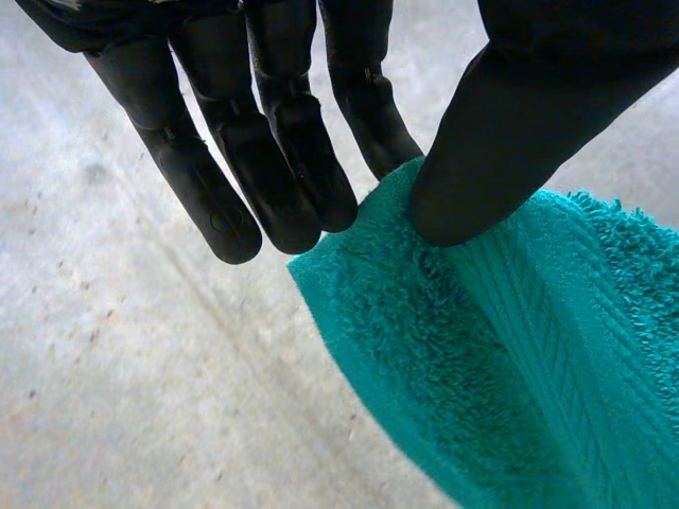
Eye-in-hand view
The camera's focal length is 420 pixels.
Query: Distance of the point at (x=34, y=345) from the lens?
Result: About 60.8 centimeters.
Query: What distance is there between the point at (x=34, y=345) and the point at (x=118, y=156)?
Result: About 36.1 centimeters.
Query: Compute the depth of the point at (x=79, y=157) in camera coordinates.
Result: About 75.1 centimeters.
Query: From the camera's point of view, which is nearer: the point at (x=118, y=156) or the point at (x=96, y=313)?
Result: The point at (x=96, y=313).
